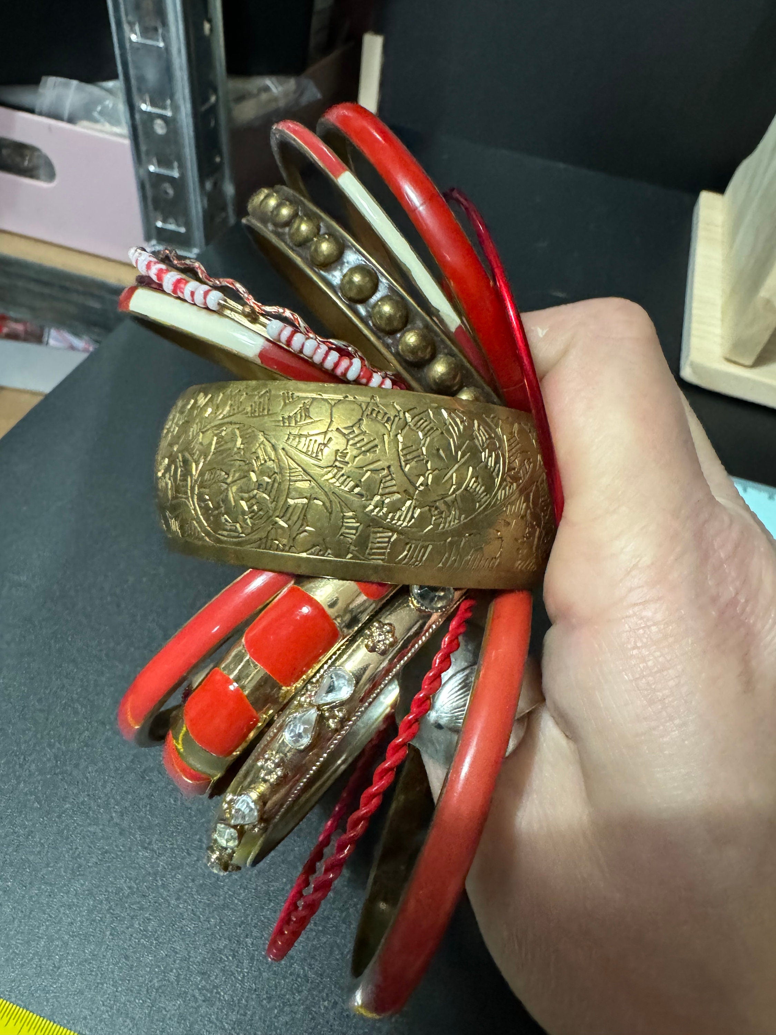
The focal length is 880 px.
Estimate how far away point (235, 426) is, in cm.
14.5
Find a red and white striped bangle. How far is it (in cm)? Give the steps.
Pixel: (270, 322)
Edge pixels: (129, 254), (407, 386)
Apparent size = sqrt((407 - 129)^2 + (386 - 254)^2) = 308 px
Physical size ≈ 5.3 cm
Distance = focal length * physical size / apparent size = 880 * 5.3 / 308 = 15.1 cm
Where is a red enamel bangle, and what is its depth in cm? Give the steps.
Pixel: (453, 815)
Edge pixels: (385, 1013), (528, 594)
Apparent size = sqrt((528 - 385)^2 + (1013 - 594)^2) = 443 px
Physical size ≈ 6.8 cm
Distance = focal length * physical size / apparent size = 880 * 6.8 / 443 = 13.5 cm
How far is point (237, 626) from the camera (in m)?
0.15
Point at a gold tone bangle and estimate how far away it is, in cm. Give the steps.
Pixel: (355, 484)
Edge pixels: (156, 460), (550, 509)
Apparent size = sqrt((550 - 156)^2 + (509 - 460)^2) = 397 px
Physical size ≈ 6.5 cm
Distance = focal length * physical size / apparent size = 880 * 6.5 / 397 = 14.4 cm
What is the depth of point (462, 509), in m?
0.14
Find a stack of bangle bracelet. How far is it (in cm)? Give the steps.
Pixel: (349, 533)
Edge pixels: (355, 105), (355, 1005)
Apparent size = 1005 - 105 = 900 px
Physical size ≈ 15.2 cm
Distance = focal length * physical size / apparent size = 880 * 15.2 / 900 = 14.9 cm
